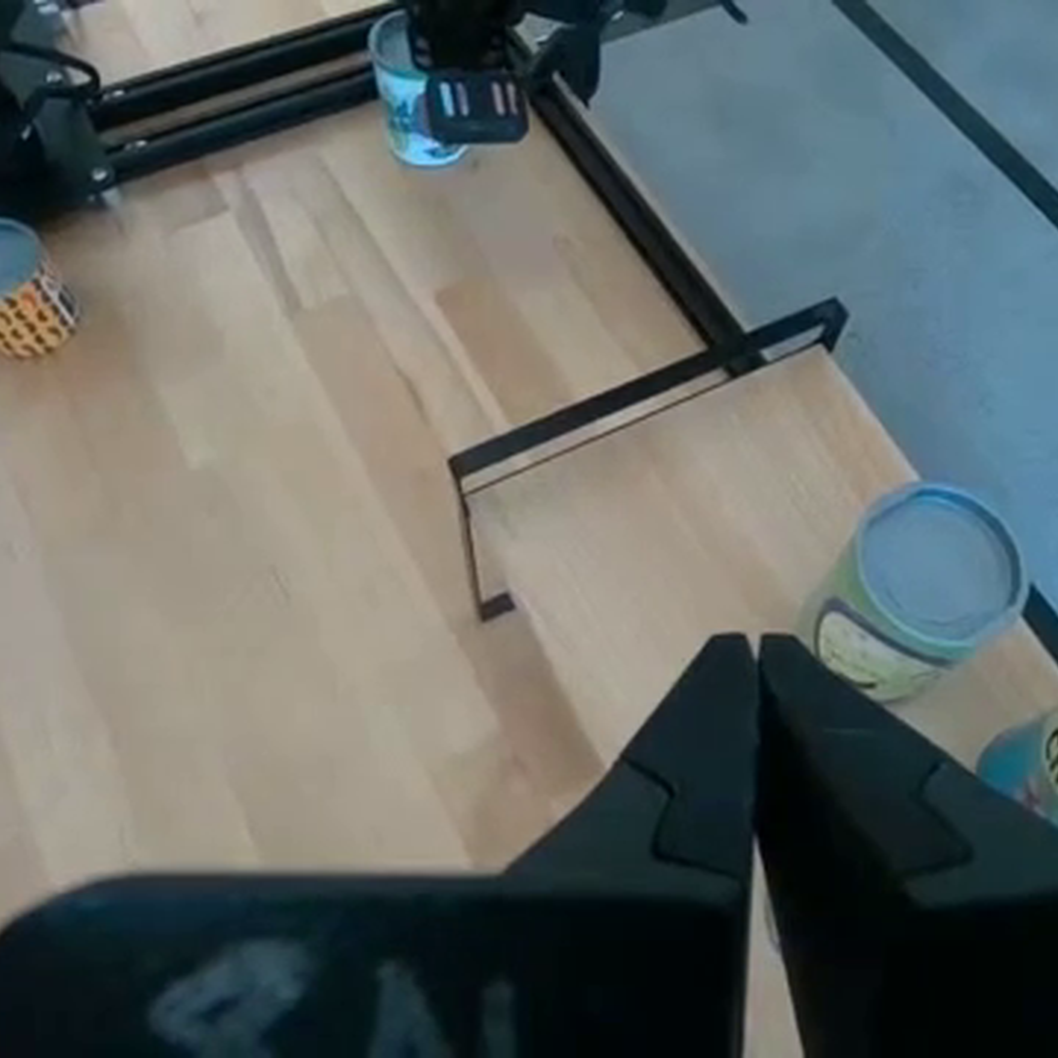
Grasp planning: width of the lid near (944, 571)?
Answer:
6.1 centimeters or so.
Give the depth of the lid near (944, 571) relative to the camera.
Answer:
It's about 34.5 centimeters away.
